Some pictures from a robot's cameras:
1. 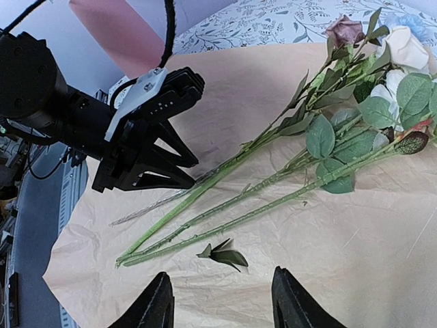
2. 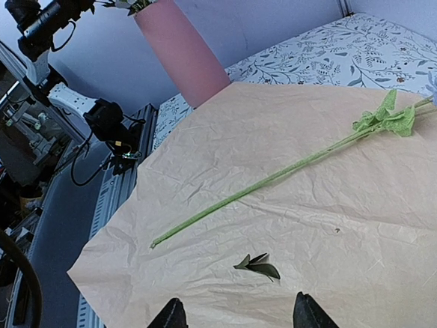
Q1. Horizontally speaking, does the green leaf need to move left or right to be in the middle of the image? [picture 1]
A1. left

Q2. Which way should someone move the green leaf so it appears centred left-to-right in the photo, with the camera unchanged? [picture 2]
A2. left

